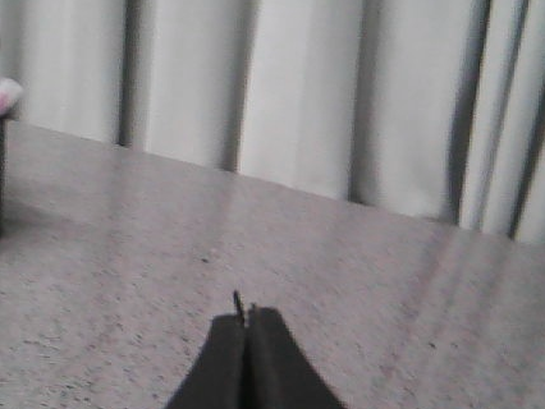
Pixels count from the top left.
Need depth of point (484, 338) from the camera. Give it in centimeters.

42.9 cm

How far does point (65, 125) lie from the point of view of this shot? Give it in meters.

0.768 m

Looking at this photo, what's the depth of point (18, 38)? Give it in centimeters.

78.7 cm

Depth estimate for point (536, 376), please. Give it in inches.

15.4 in

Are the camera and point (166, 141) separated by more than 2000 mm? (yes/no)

no

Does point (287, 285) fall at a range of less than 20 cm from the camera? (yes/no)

no

